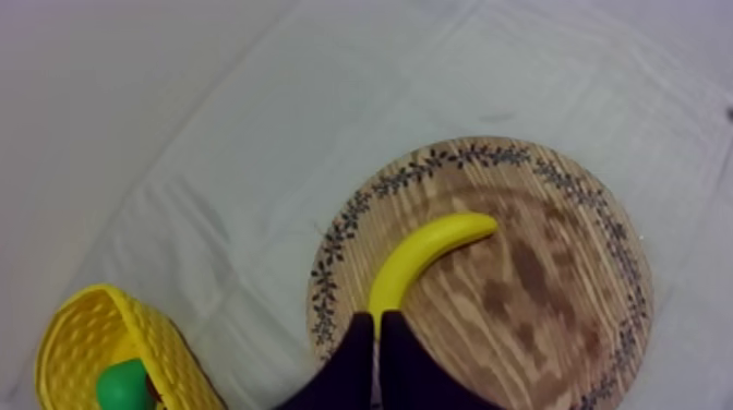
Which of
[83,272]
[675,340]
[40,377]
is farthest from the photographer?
[83,272]

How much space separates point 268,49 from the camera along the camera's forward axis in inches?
20.90

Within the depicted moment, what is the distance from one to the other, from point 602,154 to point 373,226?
25.4 centimetres

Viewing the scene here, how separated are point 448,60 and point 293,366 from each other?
1.266 feet

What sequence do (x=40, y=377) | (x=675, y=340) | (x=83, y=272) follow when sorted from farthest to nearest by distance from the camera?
(x=83, y=272), (x=40, y=377), (x=675, y=340)

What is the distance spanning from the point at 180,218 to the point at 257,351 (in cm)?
20.3

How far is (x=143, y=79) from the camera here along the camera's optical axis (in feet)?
1.523

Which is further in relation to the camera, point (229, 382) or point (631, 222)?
point (229, 382)

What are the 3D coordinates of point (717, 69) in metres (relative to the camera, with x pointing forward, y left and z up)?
(0.369, -0.439, 0.175)

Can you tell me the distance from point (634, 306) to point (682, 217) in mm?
115

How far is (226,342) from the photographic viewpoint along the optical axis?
1.431ft

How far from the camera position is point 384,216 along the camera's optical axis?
42.9cm

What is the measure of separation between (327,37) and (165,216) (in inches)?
12.70

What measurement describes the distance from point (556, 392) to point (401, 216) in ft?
0.757

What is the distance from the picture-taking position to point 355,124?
0.480m

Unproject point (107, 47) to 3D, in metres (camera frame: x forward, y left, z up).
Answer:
(0.408, 0.308, 0.193)

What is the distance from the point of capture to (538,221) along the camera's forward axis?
386mm

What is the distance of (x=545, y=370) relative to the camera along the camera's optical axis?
1.116 ft

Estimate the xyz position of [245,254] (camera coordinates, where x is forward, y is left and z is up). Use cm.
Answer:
(46.3, 13.5, -5.2)

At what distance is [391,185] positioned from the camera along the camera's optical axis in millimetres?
437

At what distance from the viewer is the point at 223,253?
0.472 metres

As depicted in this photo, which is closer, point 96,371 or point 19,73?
point 19,73

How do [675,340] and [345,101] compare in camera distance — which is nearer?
[675,340]
